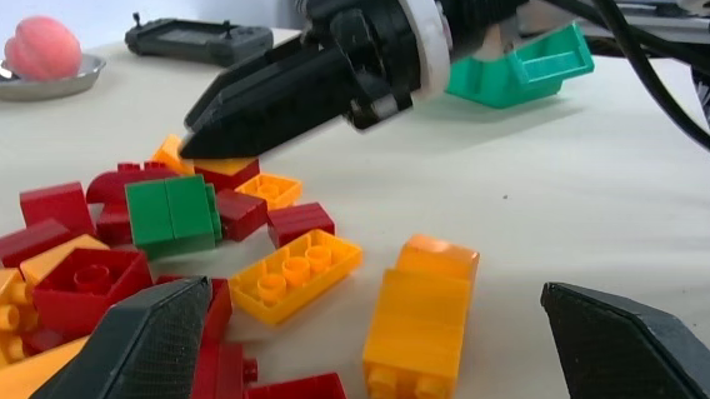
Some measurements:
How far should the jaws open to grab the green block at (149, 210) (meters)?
0.019 m
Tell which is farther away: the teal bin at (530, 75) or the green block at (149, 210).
the teal bin
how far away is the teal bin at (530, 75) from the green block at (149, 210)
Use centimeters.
37.7 cm
